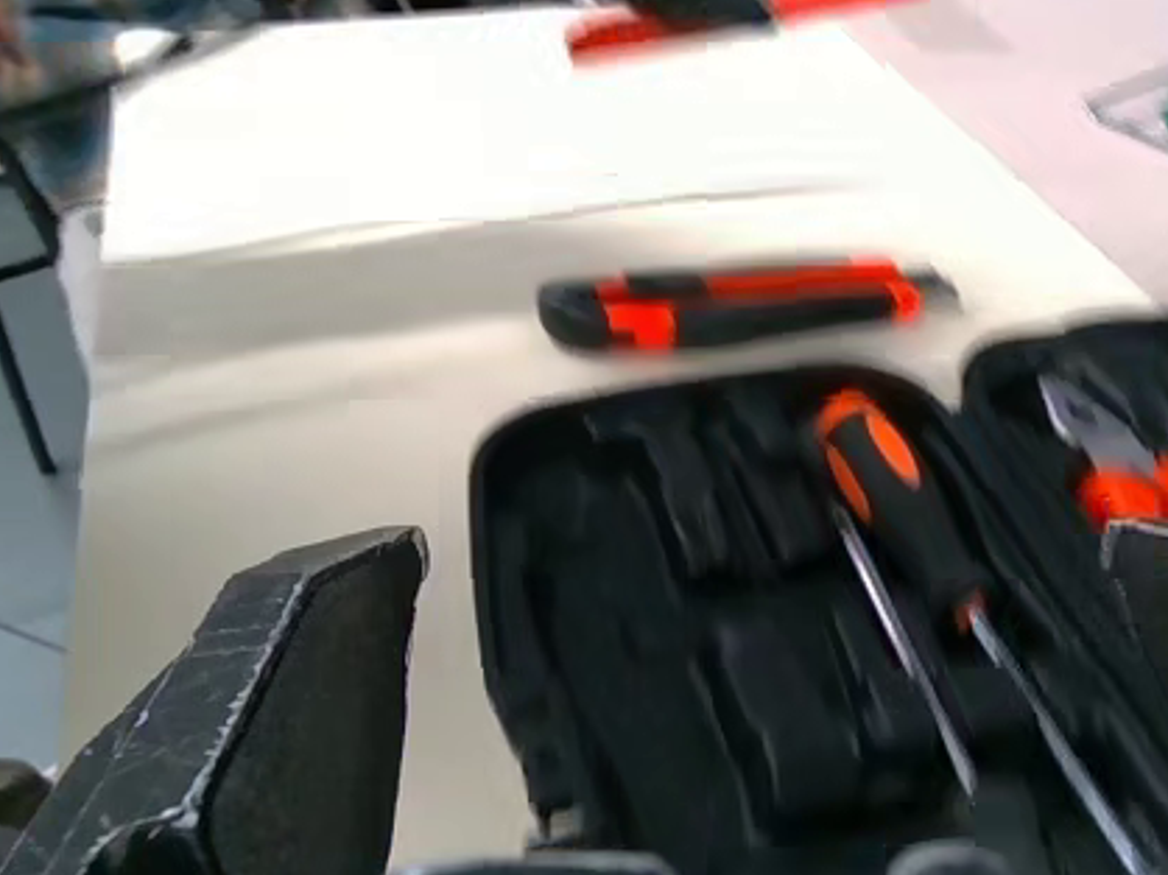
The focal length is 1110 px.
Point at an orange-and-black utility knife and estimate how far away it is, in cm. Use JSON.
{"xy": [666, 308], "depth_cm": 38.3}
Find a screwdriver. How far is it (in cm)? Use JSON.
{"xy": [889, 493], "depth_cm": 30.0}
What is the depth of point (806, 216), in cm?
47.1
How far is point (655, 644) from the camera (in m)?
0.272
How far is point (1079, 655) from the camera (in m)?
0.261
